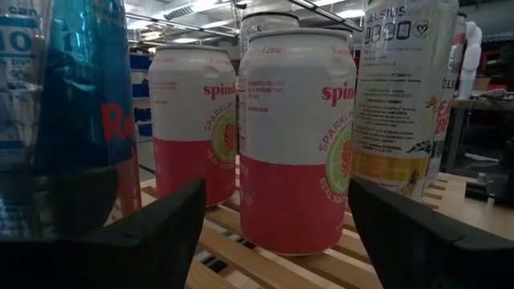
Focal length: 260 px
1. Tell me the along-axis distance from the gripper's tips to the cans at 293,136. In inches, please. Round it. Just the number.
1
